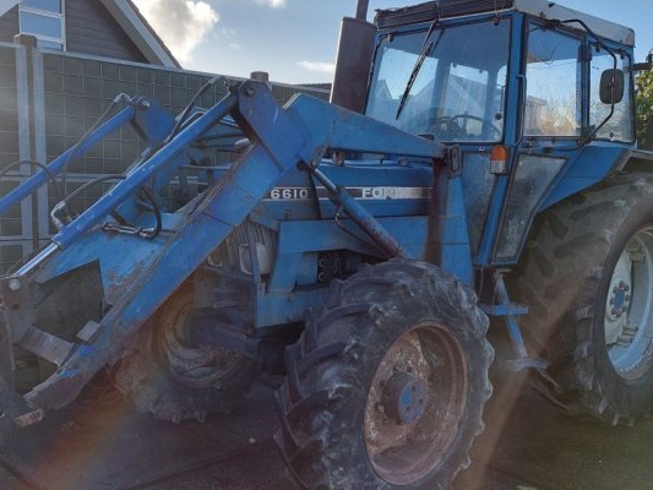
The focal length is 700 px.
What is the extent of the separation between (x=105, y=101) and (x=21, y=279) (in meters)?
3.87

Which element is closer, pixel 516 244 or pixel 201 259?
pixel 201 259

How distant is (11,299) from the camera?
2.76m

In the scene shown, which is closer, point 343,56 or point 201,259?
point 201,259

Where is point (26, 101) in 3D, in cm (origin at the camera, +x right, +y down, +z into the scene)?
(-249, -119, 582)

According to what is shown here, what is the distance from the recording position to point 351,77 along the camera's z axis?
4.68 metres

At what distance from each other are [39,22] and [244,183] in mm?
11602

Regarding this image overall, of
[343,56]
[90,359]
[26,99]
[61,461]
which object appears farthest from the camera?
[26,99]

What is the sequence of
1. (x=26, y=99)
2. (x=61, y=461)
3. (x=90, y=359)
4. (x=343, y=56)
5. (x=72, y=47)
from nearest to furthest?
(x=90, y=359)
(x=61, y=461)
(x=343, y=56)
(x=26, y=99)
(x=72, y=47)

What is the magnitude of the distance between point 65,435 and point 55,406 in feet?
5.21

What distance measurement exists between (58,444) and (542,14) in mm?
3835

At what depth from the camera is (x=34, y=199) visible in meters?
5.86

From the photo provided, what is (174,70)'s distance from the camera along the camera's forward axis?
676 centimetres

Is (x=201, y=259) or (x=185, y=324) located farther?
(x=185, y=324)

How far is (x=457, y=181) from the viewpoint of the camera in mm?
4034

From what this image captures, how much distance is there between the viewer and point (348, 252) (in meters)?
3.87

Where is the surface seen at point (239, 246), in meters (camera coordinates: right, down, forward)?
(-0.44, 0.01, 3.56)

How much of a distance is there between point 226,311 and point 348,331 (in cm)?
107

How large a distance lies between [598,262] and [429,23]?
70.5 inches

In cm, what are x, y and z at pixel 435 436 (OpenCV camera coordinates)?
(54, 95, 344)

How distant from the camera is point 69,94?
6087 mm

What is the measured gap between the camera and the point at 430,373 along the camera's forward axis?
3.52 meters

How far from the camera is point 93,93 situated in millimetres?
6222
